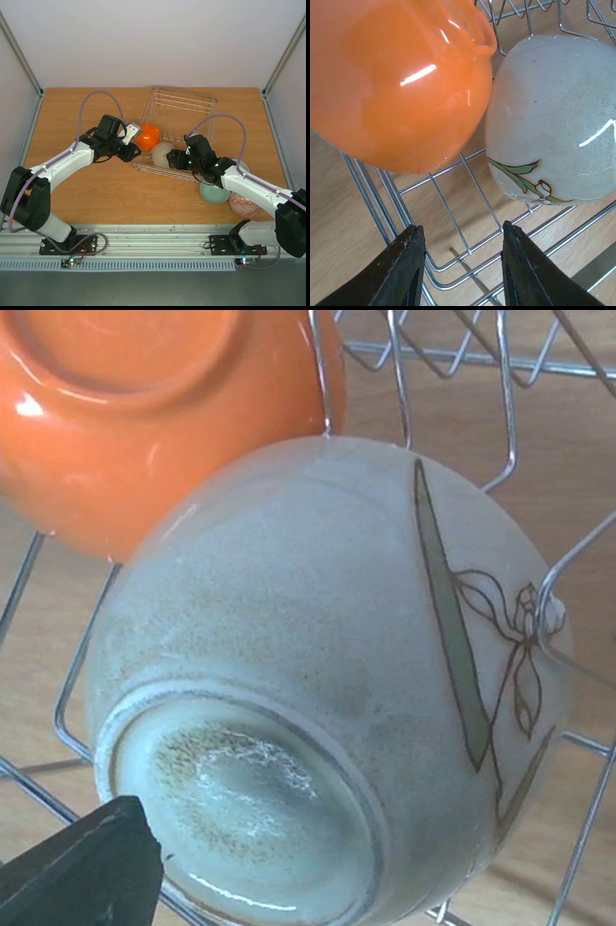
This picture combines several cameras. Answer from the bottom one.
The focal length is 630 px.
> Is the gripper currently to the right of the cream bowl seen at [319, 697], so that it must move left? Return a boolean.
true
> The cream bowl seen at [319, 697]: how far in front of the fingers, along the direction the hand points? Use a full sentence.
The remaining forward travel before the fingers are even with the cream bowl seen at [319, 697] is 0.015 metres.
